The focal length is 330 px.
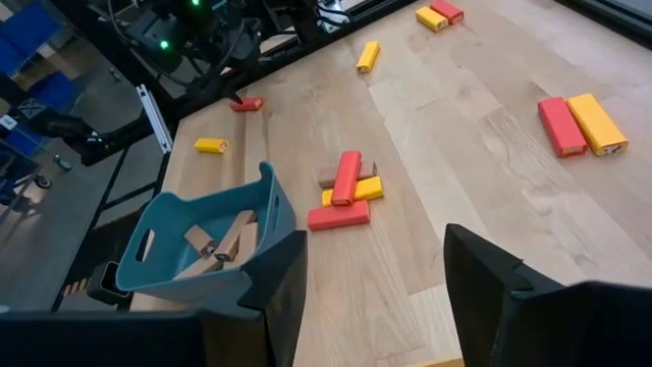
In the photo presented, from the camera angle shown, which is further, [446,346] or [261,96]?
[261,96]

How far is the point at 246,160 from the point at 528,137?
407 millimetres

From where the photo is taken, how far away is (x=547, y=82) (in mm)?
398

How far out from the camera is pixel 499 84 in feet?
1.403

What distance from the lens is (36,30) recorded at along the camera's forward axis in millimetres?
3449

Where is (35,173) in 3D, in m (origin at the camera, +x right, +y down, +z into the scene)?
(-2.836, -0.115, 3.170)

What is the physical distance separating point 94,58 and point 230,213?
512.9 cm

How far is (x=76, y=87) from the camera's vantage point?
386.1 cm

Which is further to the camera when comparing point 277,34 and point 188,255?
point 277,34

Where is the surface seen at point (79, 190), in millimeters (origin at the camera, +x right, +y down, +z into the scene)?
(-2114, 38, 2794)

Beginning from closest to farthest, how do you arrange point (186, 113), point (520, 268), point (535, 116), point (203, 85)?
point (520, 268) → point (535, 116) → point (203, 85) → point (186, 113)

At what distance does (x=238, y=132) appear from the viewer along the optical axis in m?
0.619

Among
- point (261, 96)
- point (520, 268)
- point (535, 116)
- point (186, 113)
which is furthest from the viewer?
point (186, 113)

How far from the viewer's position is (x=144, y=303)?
0.443 metres

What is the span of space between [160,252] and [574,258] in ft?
1.530

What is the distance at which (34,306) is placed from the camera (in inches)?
80.21

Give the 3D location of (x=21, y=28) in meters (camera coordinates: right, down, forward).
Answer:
(-3.112, -1.606, 3.342)

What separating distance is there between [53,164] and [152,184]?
6.039 ft

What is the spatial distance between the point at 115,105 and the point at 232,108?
11.453ft

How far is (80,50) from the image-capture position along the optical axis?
420.2 cm

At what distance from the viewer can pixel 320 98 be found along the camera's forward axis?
22.70 inches

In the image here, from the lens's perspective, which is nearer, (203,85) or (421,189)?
(421,189)

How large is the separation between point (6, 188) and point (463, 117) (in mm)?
4057
